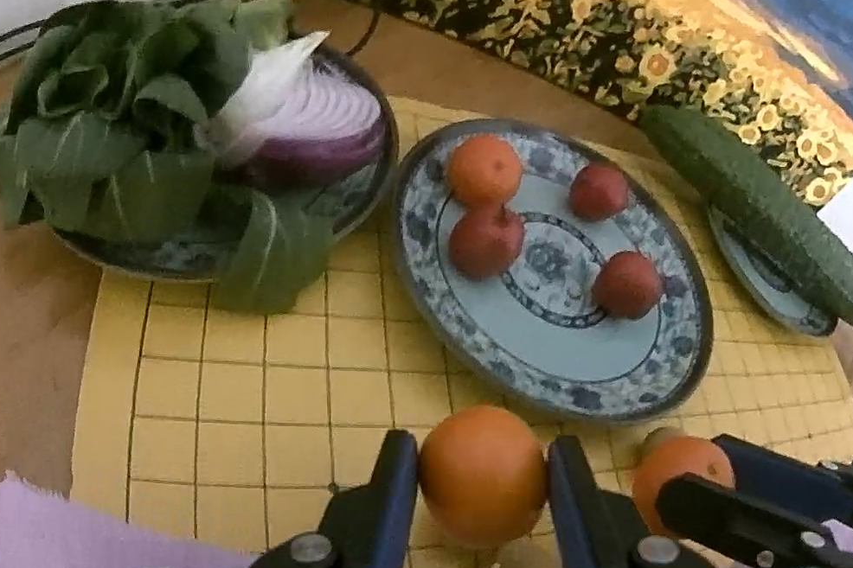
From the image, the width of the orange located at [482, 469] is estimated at 3.0 centimetres.
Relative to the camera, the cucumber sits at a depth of 30.6 centimetres.
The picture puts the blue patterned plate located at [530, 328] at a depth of 23.0 centimetres.
